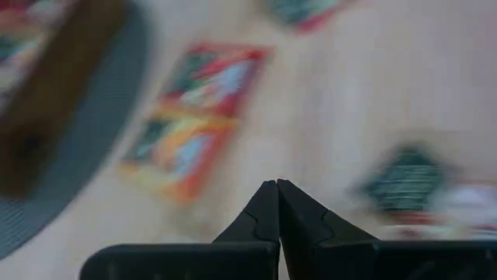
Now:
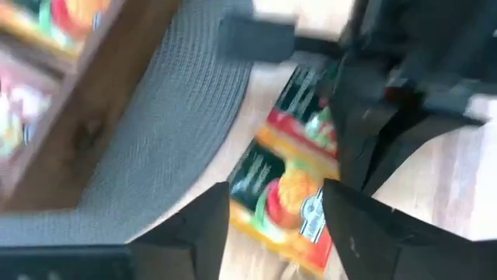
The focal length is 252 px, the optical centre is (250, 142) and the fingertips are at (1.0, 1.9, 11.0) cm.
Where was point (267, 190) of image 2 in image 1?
[151, 148]
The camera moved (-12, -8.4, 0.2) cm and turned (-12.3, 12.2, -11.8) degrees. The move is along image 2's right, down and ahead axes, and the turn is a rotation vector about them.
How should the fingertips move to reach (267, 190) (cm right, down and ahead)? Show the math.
In image 1: (151, 148)
Lens distortion: small
Corrected for the turn = (151, 148) rotated by (12.3, -12.2, 11.8) degrees = (85, 61)
Parallax in x = 85 - 267 = -182 px
Pixels from centre = 85 - 250 = -165 px
Depth = (focal length * move right - pixels from centre * move ahead) / parallax = (252 * (-12) - (-165) * 0.2) / (-182) = (-3024 - (-33)) / (-182) = -2991 / (-182) = 16.4 cm
Right of the camera = (x - centre x) * depth / focal length = (267 - 250) * 16.4 / 252 = 1.1 cm
Down from the camera = (y - centre y) * depth / focal length = (190 - 142) * 16.4 / 252 = 3.1 cm
From the fingertips = (right, down, depth) - fingertips = (1.1, 3.1, 16.4) - (1.0, 1.9, 11.0) = (0.1, 1.2, 5.4) cm
Would closing now pinch that exact spot? no
